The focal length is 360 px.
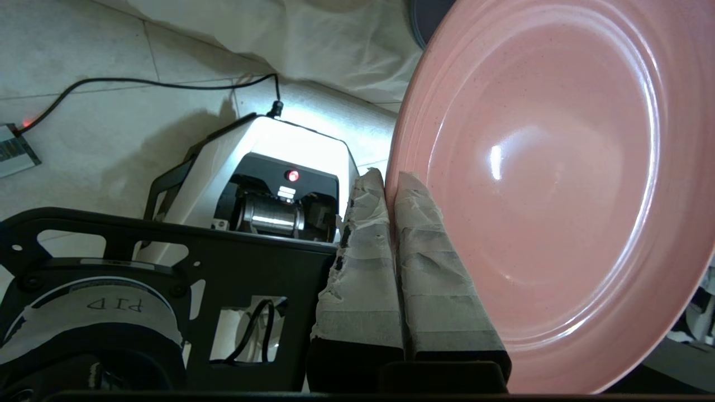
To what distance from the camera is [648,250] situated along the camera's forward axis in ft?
0.621

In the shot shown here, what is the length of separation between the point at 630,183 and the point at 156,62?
1.036 meters

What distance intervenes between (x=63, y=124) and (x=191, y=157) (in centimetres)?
34.0

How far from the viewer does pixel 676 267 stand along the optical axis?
0.598ft

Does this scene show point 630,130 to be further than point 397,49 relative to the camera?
No

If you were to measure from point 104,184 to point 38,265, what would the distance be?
83.2cm

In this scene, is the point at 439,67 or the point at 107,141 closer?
the point at 439,67

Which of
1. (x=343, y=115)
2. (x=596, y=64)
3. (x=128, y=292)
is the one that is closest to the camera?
(x=596, y=64)

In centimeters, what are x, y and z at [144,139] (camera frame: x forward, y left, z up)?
(93.5, 55.4, 16.8)

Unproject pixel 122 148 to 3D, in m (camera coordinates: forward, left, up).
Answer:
(0.914, 0.600, 0.144)

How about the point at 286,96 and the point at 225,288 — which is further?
the point at 286,96

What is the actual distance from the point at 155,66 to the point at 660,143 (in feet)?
3.406

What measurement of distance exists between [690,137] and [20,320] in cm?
35.7

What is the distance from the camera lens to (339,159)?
3.092ft

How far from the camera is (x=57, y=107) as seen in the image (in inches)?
32.97

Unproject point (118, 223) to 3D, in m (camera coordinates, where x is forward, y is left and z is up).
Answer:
(0.235, 0.156, -0.012)

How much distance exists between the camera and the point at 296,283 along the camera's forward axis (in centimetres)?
29.4

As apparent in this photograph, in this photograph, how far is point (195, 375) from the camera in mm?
275

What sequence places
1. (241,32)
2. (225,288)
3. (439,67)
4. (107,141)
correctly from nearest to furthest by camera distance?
(439,67)
(225,288)
(241,32)
(107,141)

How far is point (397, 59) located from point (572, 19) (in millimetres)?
611

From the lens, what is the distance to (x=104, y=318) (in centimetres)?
18.2

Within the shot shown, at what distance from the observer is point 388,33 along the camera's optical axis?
68.5 cm

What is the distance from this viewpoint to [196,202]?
2.629 ft
